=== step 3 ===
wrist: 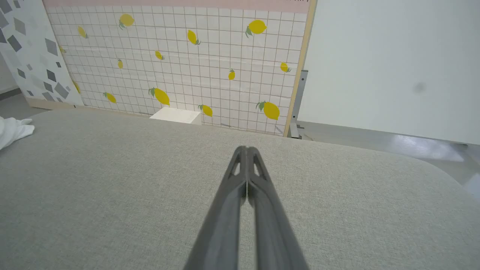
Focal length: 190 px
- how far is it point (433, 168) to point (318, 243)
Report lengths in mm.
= 355
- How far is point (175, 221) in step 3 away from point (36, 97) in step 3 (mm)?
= 1695
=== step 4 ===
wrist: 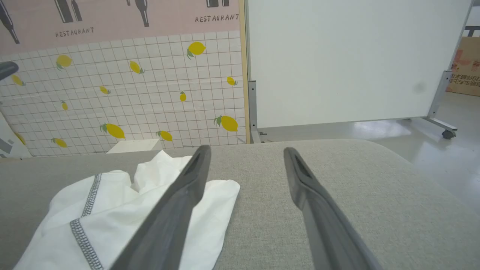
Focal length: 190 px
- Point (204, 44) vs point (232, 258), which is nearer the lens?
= point (232, 258)
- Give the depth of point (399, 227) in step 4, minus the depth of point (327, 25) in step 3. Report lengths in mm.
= -616
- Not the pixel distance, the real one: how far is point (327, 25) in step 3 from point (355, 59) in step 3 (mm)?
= 215
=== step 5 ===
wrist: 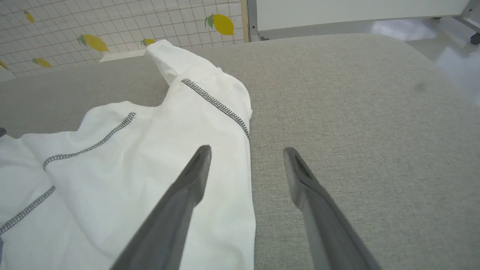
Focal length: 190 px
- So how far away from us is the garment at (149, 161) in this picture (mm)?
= 184
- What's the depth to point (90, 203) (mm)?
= 168
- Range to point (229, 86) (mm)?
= 224
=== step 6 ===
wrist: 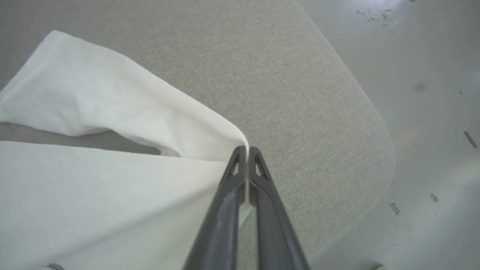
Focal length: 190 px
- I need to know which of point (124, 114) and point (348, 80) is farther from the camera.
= point (348, 80)
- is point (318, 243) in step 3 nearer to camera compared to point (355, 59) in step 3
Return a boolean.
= true
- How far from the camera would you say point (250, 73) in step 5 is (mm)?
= 288
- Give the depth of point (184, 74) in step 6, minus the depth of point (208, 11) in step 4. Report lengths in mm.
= -539
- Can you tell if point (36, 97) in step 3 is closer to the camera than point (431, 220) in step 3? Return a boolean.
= false
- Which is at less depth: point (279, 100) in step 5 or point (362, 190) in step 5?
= point (362, 190) in step 5
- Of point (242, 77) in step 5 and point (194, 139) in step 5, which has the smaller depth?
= point (194, 139) in step 5
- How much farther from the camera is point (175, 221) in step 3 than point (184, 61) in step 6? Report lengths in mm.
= 43
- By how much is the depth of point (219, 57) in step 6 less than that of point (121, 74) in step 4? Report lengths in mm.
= 634
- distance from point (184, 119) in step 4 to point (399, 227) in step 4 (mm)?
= 877
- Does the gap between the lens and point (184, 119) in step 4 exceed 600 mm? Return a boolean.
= true
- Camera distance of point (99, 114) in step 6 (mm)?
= 146
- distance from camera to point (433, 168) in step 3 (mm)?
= 372
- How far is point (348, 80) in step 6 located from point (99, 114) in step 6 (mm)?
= 258
